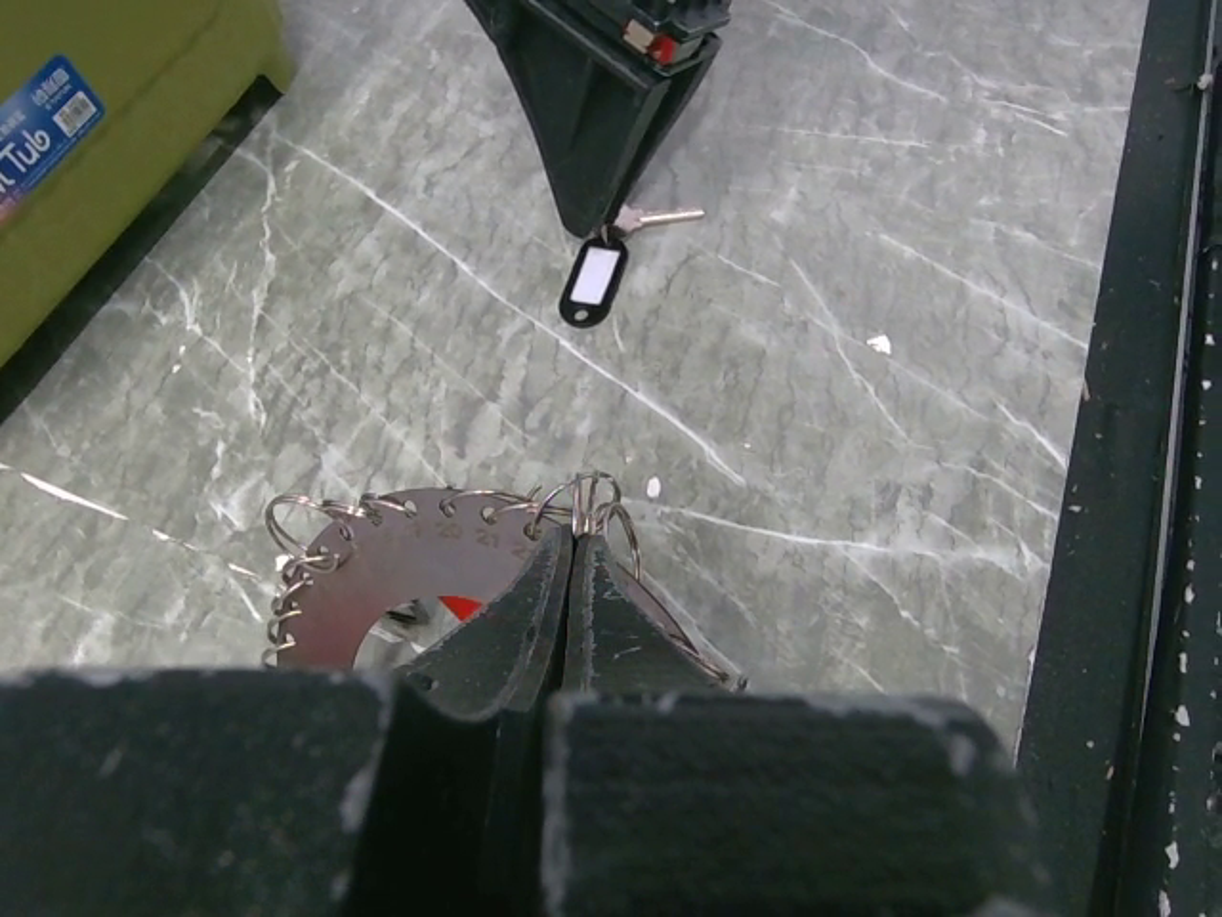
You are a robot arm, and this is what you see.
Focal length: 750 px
> For a two-finger grasp, how wide is the black tag?
21 mm.
